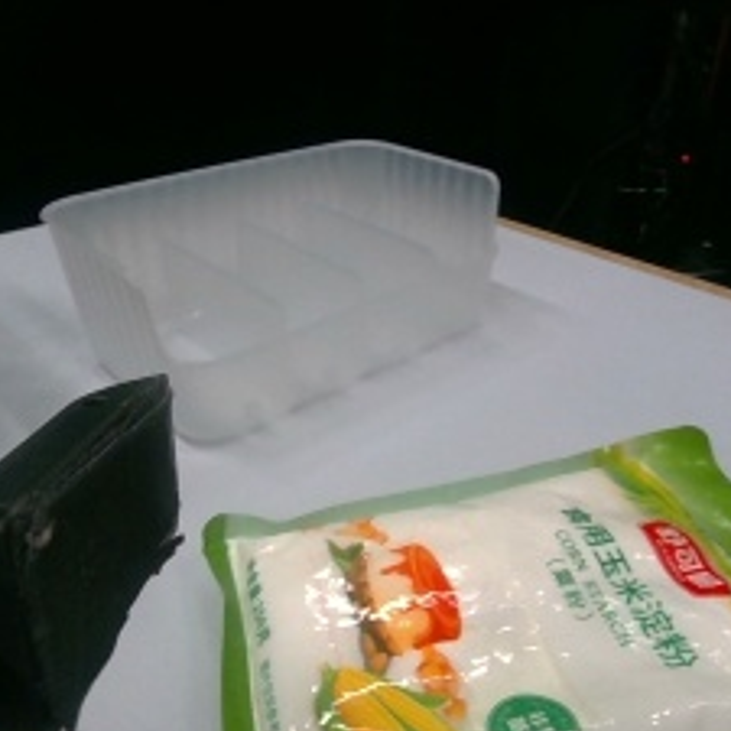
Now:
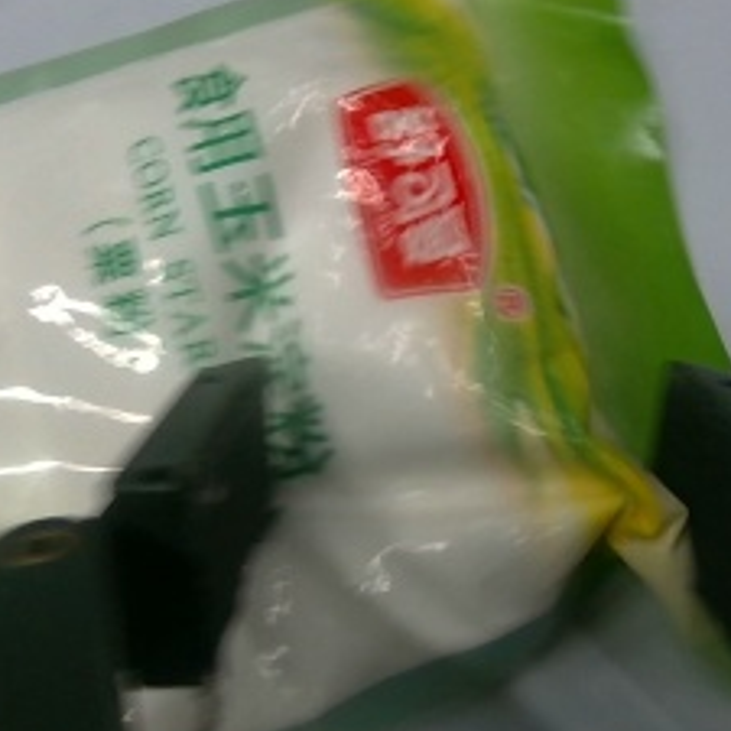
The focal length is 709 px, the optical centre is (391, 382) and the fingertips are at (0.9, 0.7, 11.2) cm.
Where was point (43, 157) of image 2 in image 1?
[510, 531]
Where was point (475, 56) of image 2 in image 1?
[678, 503]
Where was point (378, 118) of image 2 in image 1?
[656, 530]
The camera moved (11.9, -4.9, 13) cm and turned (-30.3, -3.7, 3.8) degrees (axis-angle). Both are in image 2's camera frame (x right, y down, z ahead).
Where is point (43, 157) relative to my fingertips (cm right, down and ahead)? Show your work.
Match in image 1: (510, 531)
Lens distortion: small
With the camera's turn undone = (510, 531) rotated by (30.3, 3.7, -3.8) degrees = (561, 135)
Parallax in x = 561 - 43 = 518 px
Pixels from centre = 561 - 391 = 170 px
Depth = (focal length * move right - pixels from centre * move ahead) / parallax = (709 * 11.9 - 170 * 13) / 518 = (8437.1 - 2210) / 518 = 6227.1 / 518 = 12.0 cm
Right of the camera = (x - centre x) * depth / focal length = (43 - 391) * 12.0 / 709 = -5.9 cm
Down from the camera = (y - centre y) * depth / focal length = (157 - 382) * 12.0 / 709 = -3.8 cm
Offset = (right, down, depth) - fingertips = (-5.9, -3.8, 12.0) - (0.9, 0.7, 11.2) = (-6.8, -4.5, 0.8) cm
Between the fingers? no
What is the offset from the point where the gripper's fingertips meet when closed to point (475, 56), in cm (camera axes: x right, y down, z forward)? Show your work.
Match in image 1: (678, 503)
Lens distortion: small
With the camera's turn undone = (678, 503) rotated by (30.3, 3.7, -3.8) degrees = (748, 89)
Parallax in x = 748 - 475 = 273 px
Pixels from centre = 748 - 391 = 357 px
Depth = (focal length * move right - pixels from centre * move ahead) / parallax = (709 * 11.9 - 357 * 13) / 273 = (8437.1 - 4641) / 273 = 3796.1 / 273 = 13.9 cm
Right of the camera = (x - centre x) * depth / focal length = (475 - 391) * 13.9 / 709 = 1.6 cm
Down from the camera = (y - centre y) * depth / focal length = (56 - 382) * 13.9 / 709 = -6.4 cm
Offset = (right, down, depth) - fingertips = (1.6, -6.4, 13.9) - (0.9, 0.7, 11.2) = (0.7, -7.1, 2.7) cm
Between the fingers? no
